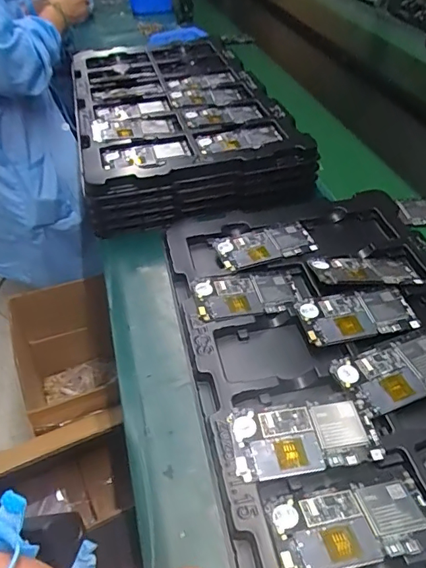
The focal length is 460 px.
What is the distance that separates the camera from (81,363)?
1261mm

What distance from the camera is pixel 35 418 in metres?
0.89

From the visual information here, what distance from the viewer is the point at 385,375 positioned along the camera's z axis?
1.449 ft

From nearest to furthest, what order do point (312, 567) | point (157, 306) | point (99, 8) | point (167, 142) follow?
1. point (312, 567)
2. point (157, 306)
3. point (167, 142)
4. point (99, 8)

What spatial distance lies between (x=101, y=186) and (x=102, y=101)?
0.31 m

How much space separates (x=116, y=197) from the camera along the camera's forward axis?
0.61 meters

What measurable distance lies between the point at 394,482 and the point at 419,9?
1.64 meters

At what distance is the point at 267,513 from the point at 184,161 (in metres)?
0.45

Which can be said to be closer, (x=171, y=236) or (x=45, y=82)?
(x=171, y=236)

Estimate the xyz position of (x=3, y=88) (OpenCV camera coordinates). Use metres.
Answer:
(-0.467, -0.436, 1.016)

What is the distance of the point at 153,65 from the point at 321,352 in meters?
0.76

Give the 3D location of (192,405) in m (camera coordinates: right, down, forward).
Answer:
(-0.020, 0.120, 0.448)

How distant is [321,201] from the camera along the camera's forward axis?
0.67m

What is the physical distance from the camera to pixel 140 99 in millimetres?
830

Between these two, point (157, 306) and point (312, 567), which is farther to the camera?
point (157, 306)

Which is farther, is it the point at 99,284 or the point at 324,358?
the point at 99,284

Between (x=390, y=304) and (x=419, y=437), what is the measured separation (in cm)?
15.5

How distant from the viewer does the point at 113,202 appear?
0.61 m

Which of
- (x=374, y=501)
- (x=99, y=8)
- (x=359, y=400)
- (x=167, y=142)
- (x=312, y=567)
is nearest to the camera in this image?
(x=312, y=567)

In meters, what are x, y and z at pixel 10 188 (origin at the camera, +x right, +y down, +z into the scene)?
(-0.484, -0.229, 1.087)

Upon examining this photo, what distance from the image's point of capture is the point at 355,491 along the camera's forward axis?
0.37 m

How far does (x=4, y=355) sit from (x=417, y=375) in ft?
4.09

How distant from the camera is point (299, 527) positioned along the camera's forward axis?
0.35 m
